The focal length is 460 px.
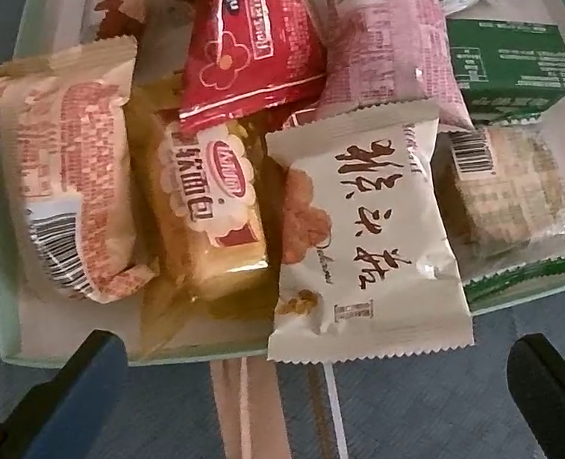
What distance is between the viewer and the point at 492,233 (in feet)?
0.53

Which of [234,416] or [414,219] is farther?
[234,416]

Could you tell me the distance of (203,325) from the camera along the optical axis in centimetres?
16.3

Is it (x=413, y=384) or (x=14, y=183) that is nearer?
(x=14, y=183)

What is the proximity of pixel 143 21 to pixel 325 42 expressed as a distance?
0.256 feet

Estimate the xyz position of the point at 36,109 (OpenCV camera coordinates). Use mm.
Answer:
(-78, -36, 126)

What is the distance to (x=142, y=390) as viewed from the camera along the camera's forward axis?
170 millimetres

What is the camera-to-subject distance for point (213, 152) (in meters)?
0.15

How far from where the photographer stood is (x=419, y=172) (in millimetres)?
146

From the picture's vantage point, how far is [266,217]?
0.516 ft

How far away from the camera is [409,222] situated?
143 millimetres

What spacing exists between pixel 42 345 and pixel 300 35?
0.16 meters

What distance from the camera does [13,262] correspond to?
16.9 cm

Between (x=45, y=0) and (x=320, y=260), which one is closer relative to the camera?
(x=320, y=260)

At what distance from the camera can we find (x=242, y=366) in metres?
0.17

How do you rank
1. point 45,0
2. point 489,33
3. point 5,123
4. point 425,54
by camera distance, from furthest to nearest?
point 45,0, point 489,33, point 425,54, point 5,123

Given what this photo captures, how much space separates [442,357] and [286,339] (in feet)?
0.23

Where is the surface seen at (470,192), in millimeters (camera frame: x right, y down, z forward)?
(72, -13, 165)

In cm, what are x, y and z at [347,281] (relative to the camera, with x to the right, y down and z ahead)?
(2.0, 1.7, 14.3)

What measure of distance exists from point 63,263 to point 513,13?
0.825 ft

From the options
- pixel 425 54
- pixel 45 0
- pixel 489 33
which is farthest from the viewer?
pixel 45 0

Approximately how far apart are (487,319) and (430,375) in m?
0.03
